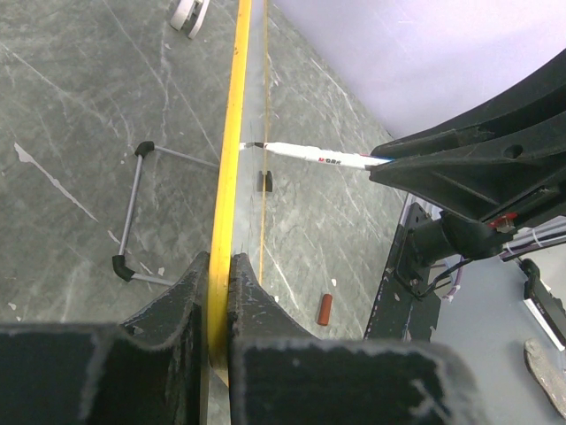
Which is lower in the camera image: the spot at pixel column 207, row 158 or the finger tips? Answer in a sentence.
In the camera image, the finger tips appear lower than the spot at pixel column 207, row 158.
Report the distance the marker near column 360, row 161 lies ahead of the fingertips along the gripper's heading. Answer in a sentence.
The gripper's remaining advance to be level with the marker near column 360, row 161 is 4.3 inches.
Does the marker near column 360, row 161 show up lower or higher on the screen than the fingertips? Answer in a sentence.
In the picture, the marker near column 360, row 161 appears higher than the fingertips.
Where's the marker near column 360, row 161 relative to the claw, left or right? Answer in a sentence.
The marker near column 360, row 161 is positioned to the gripper's right.
